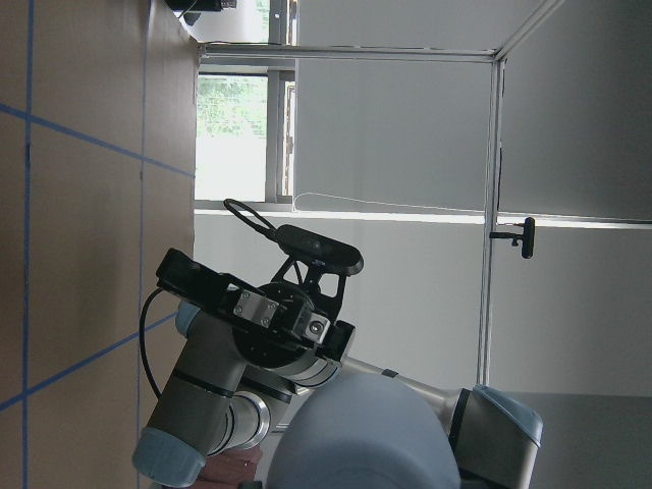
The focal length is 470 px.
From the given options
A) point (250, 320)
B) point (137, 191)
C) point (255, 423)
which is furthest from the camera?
point (137, 191)

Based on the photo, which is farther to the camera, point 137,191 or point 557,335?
point 557,335

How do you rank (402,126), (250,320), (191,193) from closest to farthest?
1. (250,320)
2. (191,193)
3. (402,126)

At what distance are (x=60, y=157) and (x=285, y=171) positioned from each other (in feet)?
6.92

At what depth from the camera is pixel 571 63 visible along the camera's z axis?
101.10 inches

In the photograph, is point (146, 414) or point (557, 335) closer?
point (146, 414)

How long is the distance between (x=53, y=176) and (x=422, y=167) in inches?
83.12

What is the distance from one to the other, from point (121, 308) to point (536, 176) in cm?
233.1

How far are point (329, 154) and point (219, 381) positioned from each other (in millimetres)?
2181

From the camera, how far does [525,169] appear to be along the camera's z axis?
261.2 centimetres

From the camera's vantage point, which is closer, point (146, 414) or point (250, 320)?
point (250, 320)

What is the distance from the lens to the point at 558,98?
258.0 cm

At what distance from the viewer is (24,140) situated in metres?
0.66

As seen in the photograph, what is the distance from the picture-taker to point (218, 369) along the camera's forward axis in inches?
20.43

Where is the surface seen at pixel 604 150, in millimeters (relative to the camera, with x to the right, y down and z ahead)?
(1537, -531, 2604)

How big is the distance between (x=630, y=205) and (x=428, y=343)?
1364mm

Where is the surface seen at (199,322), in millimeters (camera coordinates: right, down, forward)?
(-144, 86, 538)

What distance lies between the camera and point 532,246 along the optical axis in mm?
1409

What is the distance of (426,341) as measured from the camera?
8.697 ft

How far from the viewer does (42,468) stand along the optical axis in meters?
0.74

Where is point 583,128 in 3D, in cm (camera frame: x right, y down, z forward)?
(141.3, -64.7, 259.4)

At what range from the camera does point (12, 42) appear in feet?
2.06

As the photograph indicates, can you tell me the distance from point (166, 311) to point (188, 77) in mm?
668
